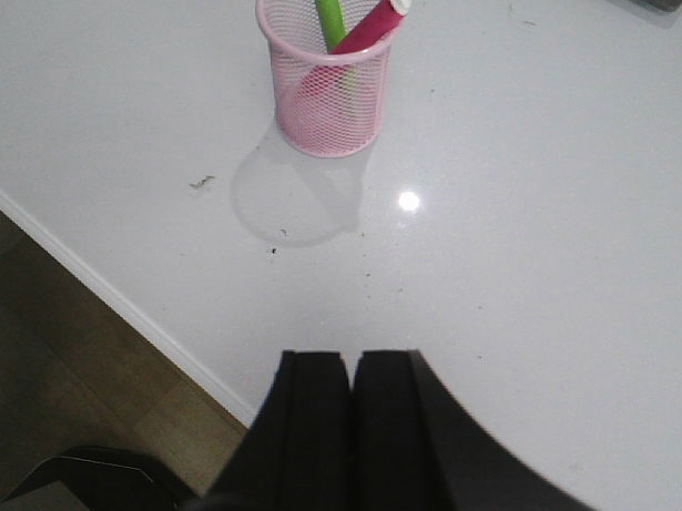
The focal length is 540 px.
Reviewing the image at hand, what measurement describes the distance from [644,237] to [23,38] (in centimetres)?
50.0

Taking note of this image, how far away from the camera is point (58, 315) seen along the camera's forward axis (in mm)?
1053

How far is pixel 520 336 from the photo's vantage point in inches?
13.55

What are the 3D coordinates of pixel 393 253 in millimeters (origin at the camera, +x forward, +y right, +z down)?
(367, 35, -2)

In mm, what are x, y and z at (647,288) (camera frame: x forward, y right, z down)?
(361, 201, 22)

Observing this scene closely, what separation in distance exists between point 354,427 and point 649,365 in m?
0.31

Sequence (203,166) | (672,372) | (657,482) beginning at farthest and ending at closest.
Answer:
1. (203,166)
2. (672,372)
3. (657,482)

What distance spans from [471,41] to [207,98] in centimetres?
22.4

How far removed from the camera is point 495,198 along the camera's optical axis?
0.39m

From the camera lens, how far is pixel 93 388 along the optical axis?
995 millimetres

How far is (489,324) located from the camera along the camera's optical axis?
34.7cm

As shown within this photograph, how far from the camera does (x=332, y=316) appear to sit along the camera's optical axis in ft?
1.14

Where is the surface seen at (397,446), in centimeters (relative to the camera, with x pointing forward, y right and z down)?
(8.9, 0.9, 3.1)

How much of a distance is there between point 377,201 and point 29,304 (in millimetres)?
931

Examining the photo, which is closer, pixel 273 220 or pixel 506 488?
pixel 506 488

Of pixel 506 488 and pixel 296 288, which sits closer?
pixel 506 488

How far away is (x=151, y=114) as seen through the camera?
0.41 metres

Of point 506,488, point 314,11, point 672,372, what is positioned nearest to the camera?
point 506,488

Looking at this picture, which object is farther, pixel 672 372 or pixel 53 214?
pixel 53 214

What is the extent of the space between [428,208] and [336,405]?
0.979ft

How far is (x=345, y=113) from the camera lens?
36.0 cm

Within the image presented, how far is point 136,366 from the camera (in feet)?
3.33
